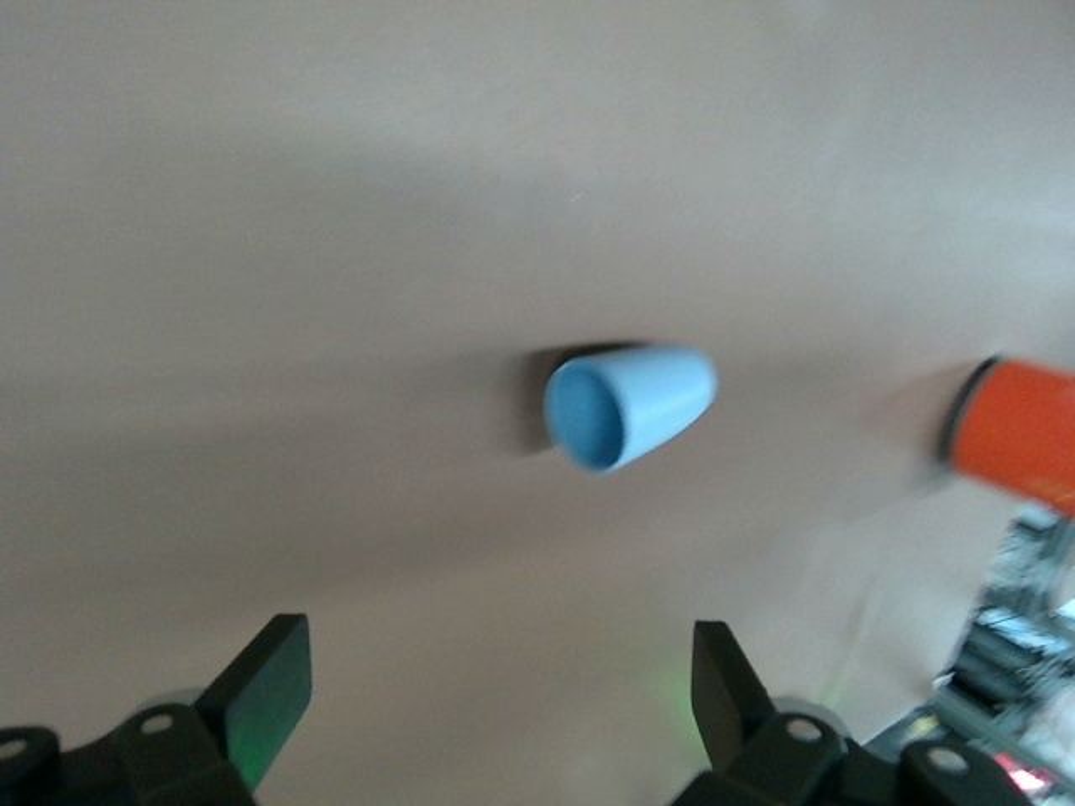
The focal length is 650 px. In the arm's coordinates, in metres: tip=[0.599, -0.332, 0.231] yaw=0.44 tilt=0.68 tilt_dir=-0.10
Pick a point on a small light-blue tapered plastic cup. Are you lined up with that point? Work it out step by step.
Small light-blue tapered plastic cup: pixel (644, 410)
Going straight down, the gripper lands at: (270, 388)
Error right in the picture ~ 0.205 m
Error up in the picture ~ -0.045 m
Picture right, in the arm's axes = (cos(yaw), sin(yaw)) = (cos(0.44), sin(0.44)) = (0.905, 0.426)
Picture up, in the arm's axes = (-sin(yaw), cos(yaw)) = (-0.426, 0.905)
Move = error right * picture right + error up * picture up = 0.205 * (0.905, 0.426) + (-0.045) * (-0.426, 0.905) = (0.205, 0.047) m
New position = tip + move = (0.599, -0.332) + (0.205, 0.047) = (0.804, -0.285) m
Length of the move = sqrt(0.205**2 + 0.047**2) = 0.210 m
Lined up (within 0.02 m)? 0.210 >= 0.02, so no
